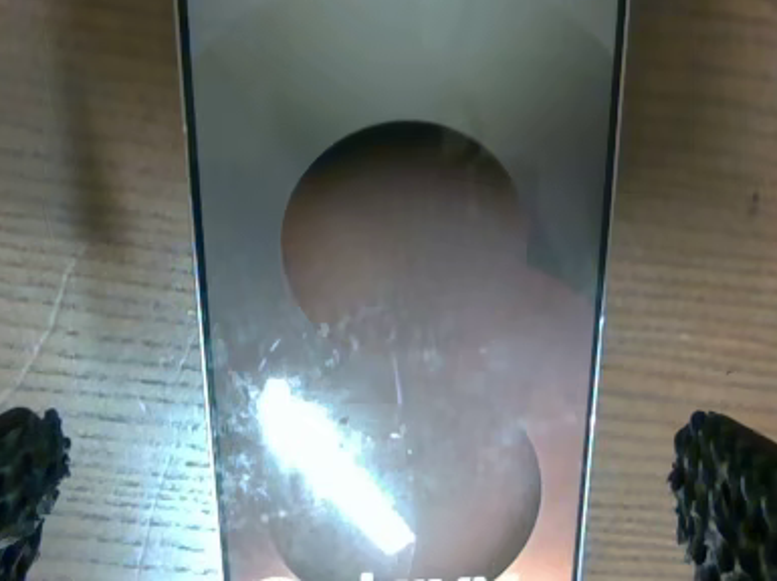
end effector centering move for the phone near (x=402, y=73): right: 0.007 m / up: 0.043 m
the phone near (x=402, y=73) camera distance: 0.121 m
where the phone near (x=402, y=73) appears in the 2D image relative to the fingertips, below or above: above
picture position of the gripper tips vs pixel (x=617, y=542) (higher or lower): higher
